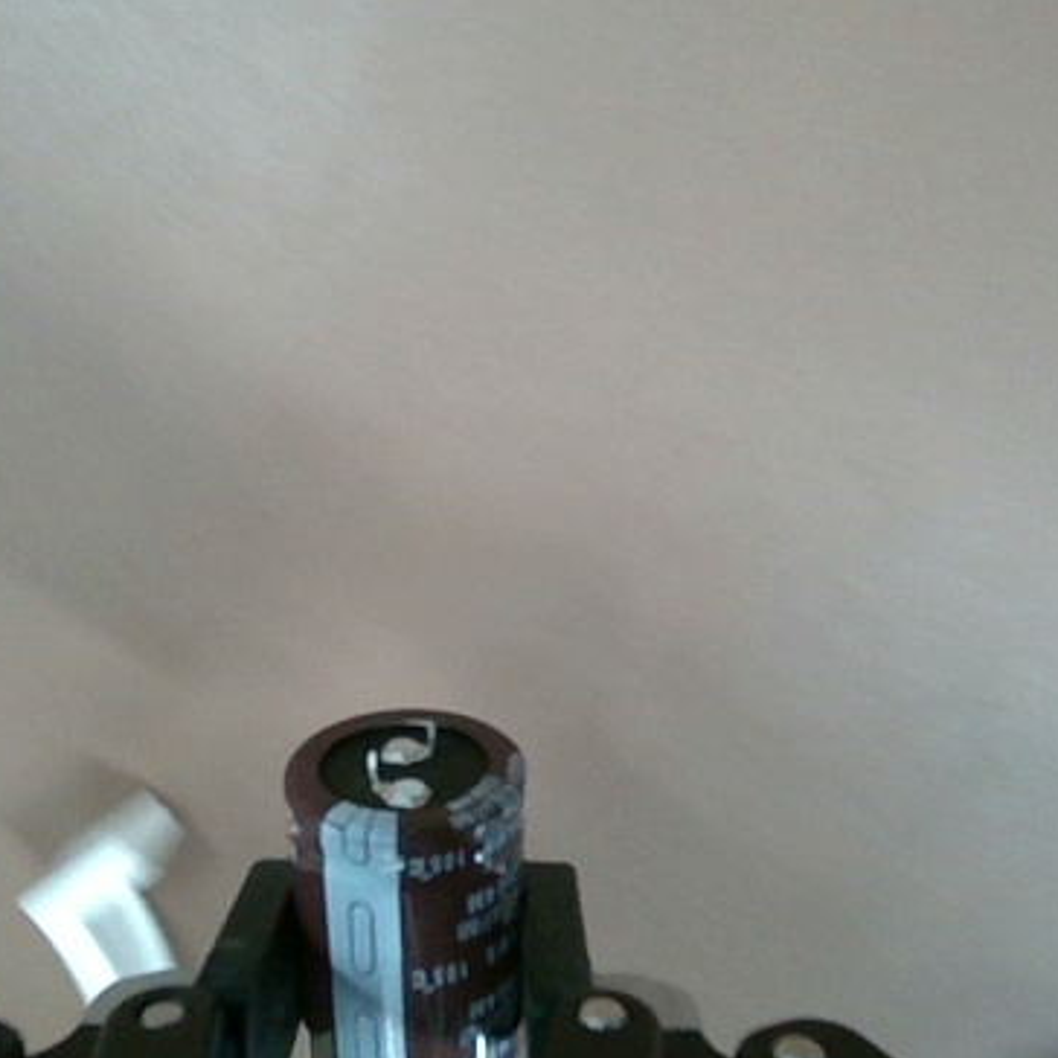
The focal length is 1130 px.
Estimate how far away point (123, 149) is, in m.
0.220
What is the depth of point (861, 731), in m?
0.245
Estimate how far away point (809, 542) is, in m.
0.236
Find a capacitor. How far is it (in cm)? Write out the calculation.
Pixel: (408, 792)
Endpoints: (300, 919), (518, 919)
Size in the image = 518 − 300 = 218 px
Actual size ≈ 2.6 cm
Depth = focal length × actual size / size in the image = 1130 × 2.6 / 218 = 13.5 cm
